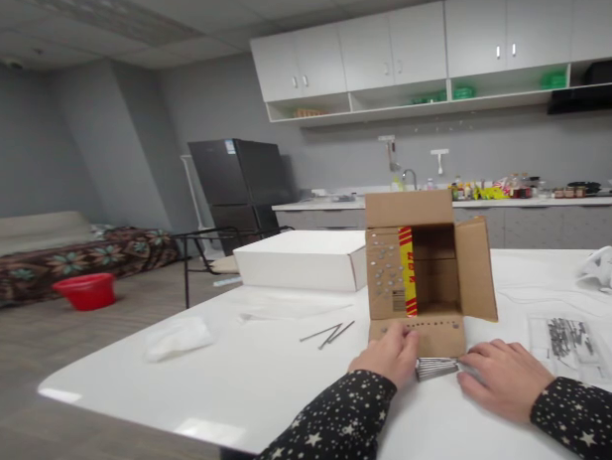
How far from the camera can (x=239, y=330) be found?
26.06 inches

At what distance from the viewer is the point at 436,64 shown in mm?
2086

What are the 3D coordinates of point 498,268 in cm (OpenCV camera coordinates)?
(47.0, 13.1, 68.4)

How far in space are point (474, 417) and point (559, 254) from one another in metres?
0.678

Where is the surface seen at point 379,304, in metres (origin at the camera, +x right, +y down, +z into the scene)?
(0.113, 0.163, 0.507)

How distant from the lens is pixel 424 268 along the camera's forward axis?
595mm

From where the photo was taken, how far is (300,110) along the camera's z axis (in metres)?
2.968

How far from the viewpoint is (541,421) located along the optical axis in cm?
23.7

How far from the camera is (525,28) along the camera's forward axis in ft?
5.430

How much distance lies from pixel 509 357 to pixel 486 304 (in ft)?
0.308

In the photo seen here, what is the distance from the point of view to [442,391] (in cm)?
34.1

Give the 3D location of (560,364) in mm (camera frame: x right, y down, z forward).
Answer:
(328, 246, 324)

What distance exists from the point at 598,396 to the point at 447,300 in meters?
0.383

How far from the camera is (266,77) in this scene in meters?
2.981

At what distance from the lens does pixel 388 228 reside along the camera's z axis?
50.6cm
